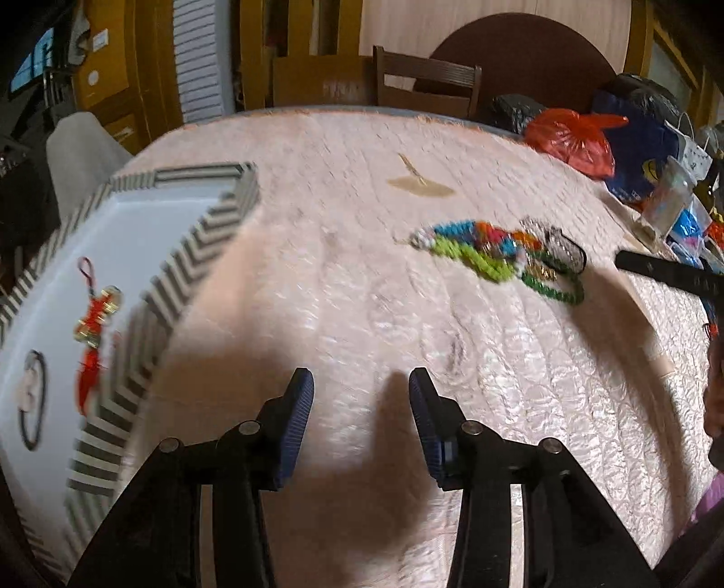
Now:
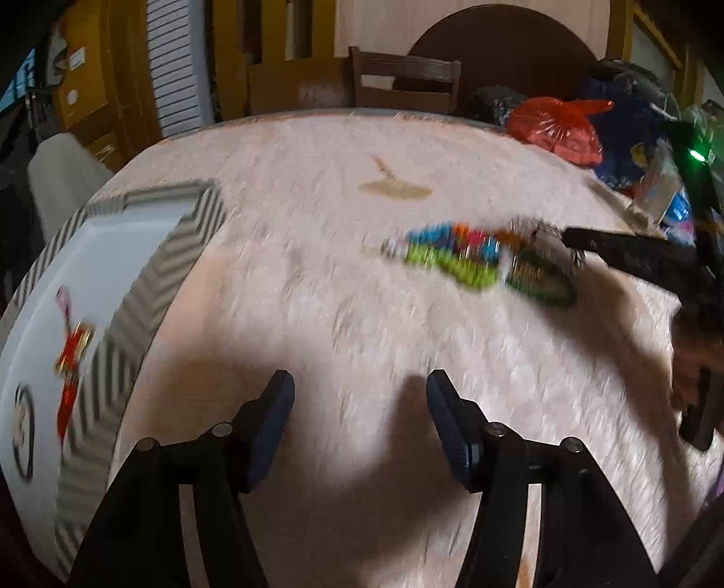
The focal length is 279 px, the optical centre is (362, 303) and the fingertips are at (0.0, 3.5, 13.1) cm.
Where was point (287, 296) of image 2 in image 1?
[323, 274]
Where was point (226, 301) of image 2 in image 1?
[264, 276]
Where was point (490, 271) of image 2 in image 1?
[507, 266]
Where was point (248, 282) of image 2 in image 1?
[285, 261]
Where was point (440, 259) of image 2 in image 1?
[462, 253]
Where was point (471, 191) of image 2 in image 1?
[491, 193]
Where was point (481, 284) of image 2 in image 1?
[499, 277]
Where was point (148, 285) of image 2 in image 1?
[189, 252]
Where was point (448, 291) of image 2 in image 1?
[470, 281]
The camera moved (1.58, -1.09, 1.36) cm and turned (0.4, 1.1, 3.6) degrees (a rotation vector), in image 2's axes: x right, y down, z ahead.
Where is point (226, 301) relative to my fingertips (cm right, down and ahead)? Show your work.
Same point in image 1: (264, 276)
Lens distortion: too large to triangulate
Depth ≈ 15.7 cm
Right of the camera ≈ -8.3 cm
Down from the camera ≈ -0.2 cm
From the fingertips = (right, down, depth) - fingertips = (-8.3, -0.2, 15.7) - (0.0, 3.5, 13.1) = (-8.3, -3.7, 2.6) cm
Between the fingers? no
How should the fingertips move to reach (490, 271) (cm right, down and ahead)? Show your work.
Same point in image 1: (507, 266)
Lens distortion: too large to triangulate
Depth ≈ 16.4 cm
Right of the camera ≈ 8.1 cm
Down from the camera ≈ -2.1 cm
From the fingertips = (right, down, depth) - fingertips = (8.1, -2.1, 16.4) - (0.0, 3.5, 13.1) = (8.1, -5.6, 3.3) cm
Between the fingers? no
